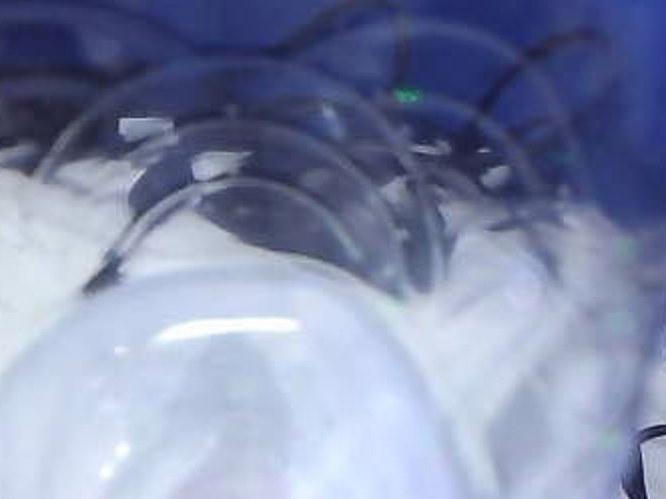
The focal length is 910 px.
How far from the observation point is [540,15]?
37.2 cm

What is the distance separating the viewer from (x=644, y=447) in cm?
29.2

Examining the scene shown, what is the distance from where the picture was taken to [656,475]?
28.1 cm

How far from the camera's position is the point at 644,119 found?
1.313ft

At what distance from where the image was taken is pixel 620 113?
0.397 meters
